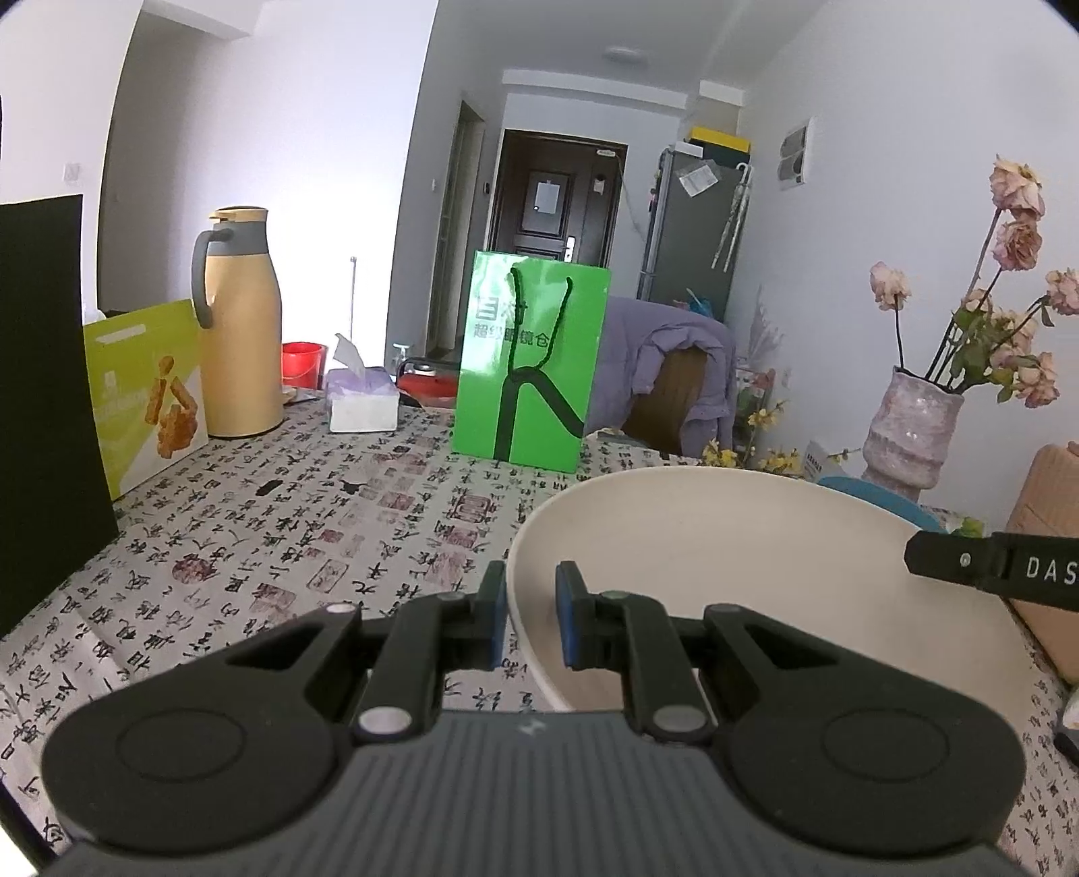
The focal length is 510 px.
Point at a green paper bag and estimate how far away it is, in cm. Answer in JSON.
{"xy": [533, 324], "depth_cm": 65.5}
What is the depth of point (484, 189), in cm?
447.8
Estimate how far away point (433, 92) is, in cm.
262.2
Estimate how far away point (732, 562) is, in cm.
22.7
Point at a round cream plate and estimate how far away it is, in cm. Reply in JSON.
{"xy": [691, 537], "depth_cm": 23.0}
